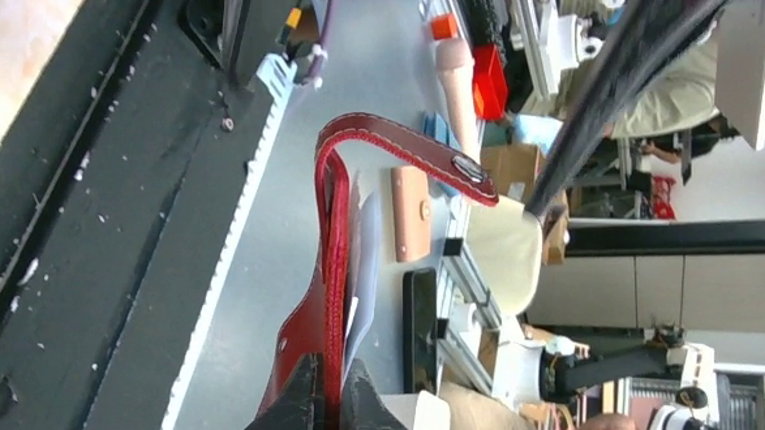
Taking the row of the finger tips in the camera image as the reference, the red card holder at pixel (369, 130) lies above it.
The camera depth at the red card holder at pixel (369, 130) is 0.13 m.
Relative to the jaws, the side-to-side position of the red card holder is 0.01 m to the right.
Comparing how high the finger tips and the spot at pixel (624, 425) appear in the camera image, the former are higher.
